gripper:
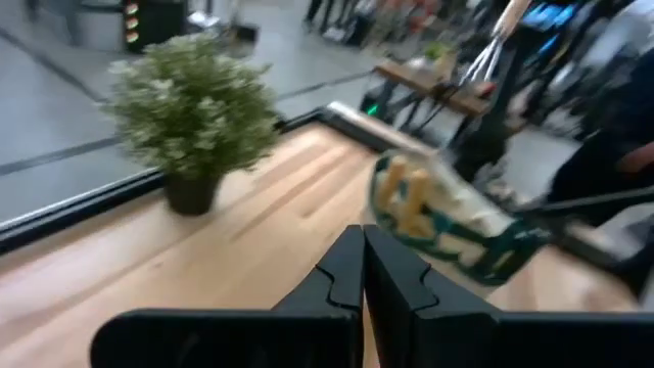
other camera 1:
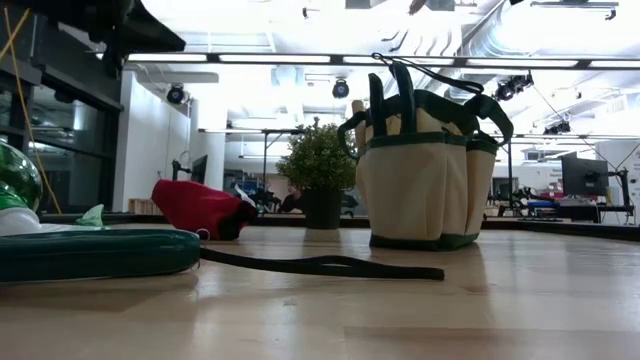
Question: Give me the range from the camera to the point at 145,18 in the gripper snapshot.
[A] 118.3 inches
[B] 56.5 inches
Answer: [A]

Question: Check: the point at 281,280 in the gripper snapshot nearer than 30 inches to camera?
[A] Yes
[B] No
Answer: [A]

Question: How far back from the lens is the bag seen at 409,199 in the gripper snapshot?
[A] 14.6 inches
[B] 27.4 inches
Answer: [A]

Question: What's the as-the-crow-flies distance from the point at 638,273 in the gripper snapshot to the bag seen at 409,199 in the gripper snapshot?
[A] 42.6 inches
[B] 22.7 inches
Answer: [B]

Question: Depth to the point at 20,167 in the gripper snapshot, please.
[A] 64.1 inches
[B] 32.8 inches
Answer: [A]

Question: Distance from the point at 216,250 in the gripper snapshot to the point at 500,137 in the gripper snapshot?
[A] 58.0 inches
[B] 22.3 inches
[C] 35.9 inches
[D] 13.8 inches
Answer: [B]

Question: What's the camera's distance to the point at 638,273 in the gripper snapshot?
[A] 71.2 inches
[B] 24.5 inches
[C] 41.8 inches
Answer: [B]

